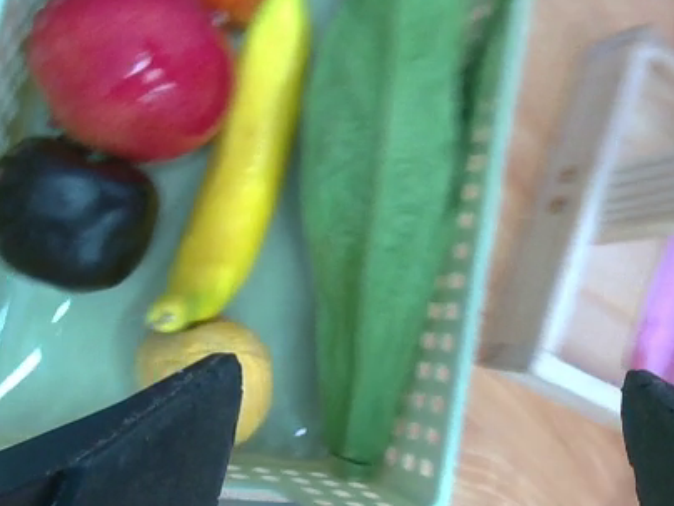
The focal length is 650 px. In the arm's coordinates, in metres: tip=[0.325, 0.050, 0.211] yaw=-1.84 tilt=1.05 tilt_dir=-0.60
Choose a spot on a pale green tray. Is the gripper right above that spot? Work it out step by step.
Pale green tray: pixel (4, 356)
Where the gripper would land: (254, 361)
Gap right in the picture ≈ -0.096 m
Gap up in the picture ≈ -0.001 m
Picture right, in the arm's axes = (cos(yaw), sin(yaw)) = (cos(-1.84), sin(-1.84)) = (-0.266, -0.964)
Picture up, in the arm's axes = (-sin(yaw), cos(yaw)) = (0.964, -0.266)
Move = gap right · picture right + gap up · picture up = -0.096 · (-0.266, -0.964) + (-0.001) · (0.964, -0.266) = (0.025, 0.093) m
Target = tip + move = (0.325, 0.050) + (0.025, 0.093) = (0.350, 0.143) m
Distance to move = √(0.025² + 0.093²) = 0.096 m
Lined up (within 0.02 m)? 0.096 ≥ 0.02, so no
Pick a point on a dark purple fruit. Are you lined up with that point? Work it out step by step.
Dark purple fruit: pixel (74, 209)
Where the gripper would land: (254, 361)
Gap right in the picture ≈ -0.074 m
Gap up in the picture ≈ 0.056 m
Picture right, in the arm's axes = (cos(yaw), sin(yaw)) = (cos(-1.84), sin(-1.84)) = (-0.266, -0.964)
Picture up, in the arm's axes = (-sin(yaw), cos(yaw)) = (0.964, -0.266)
Move = gap right · picture right + gap up · picture up = -0.074 · (-0.266, -0.964) + 0.056 · (0.964, -0.266) = (0.074, 0.056) m
Target = tip + move = (0.325, 0.050) + (0.074, 0.056) = (0.399, 0.106) m
Distance to move = √(0.074² + 0.056²) = 0.093 m
Lined up (within 0.02 m)? 0.093 ≥ 0.02, so no
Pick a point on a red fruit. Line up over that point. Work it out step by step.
Red fruit: pixel (129, 59)
Where the gripper would land: (254, 361)
Gap right in the picture ≈ -0.059 m
Gap up in the picture ≈ 0.112 m
Picture right, in the arm's axes = (cos(yaw), sin(yaw)) = (cos(-1.84), sin(-1.84)) = (-0.266, -0.964)
Picture up, in the arm's axes = (-sin(yaw), cos(yaw)) = (0.964, -0.266)
Move = gap right · picture right + gap up · picture up = -0.059 · (-0.266, -0.964) + 0.112 · (0.964, -0.266) = (0.124, 0.027) m
Target = tip + move = (0.325, 0.050) + (0.124, 0.027) = (0.449, 0.077) m
Distance to move = √(0.124² + 0.027²) = 0.127 m
Already lined up (within 0.02 m)? 0.127 ≥ 0.02, so no
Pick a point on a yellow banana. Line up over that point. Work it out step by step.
Yellow banana: pixel (251, 151)
Where the gripper would land: (254, 361)
Gap right in the picture ≈ -0.005 m
Gap up in the picture ≈ 0.094 m
Picture right, in the arm's axes = (cos(yaw), sin(yaw)) = (cos(-1.84), sin(-1.84)) = (-0.266, -0.964)
Picture up, in the arm's axes = (-sin(yaw), cos(yaw)) = (0.964, -0.266)
Move = gap right · picture right + gap up · picture up = -0.005 · (-0.266, -0.964) + 0.094 · (0.964, -0.266) = (0.092, -0.020) m
Target = tip + move = (0.325, 0.050) + (0.092, -0.020) = (0.417, 0.030) m
Distance to move = √(0.092² + (-0.020)²) = 0.094 m
Already lined up (within 0.02 m)? 0.094 ≥ 0.02, so no
